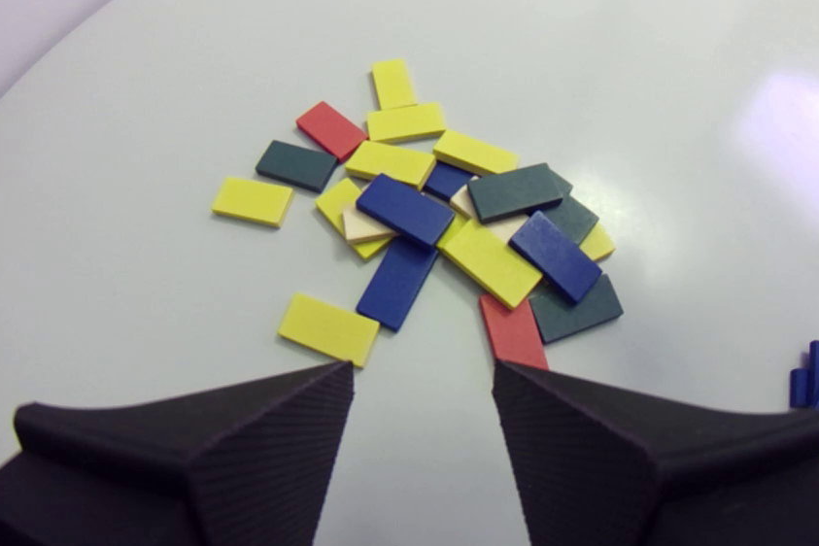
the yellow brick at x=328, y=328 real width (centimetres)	2
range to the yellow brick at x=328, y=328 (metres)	0.19
